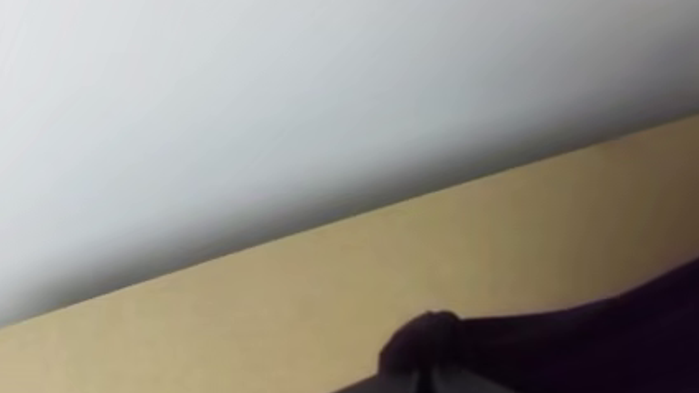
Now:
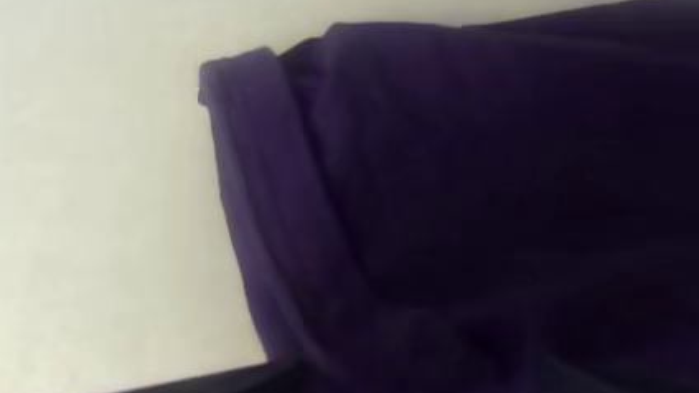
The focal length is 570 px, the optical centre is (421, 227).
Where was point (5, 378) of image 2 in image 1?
out of view
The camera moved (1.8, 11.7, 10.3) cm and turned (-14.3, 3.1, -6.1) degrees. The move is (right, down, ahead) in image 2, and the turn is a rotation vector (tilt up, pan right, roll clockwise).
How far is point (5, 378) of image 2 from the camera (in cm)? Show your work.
Same point in image 1: out of view, so can't triangulate
Depth ≈ 13.9 cm
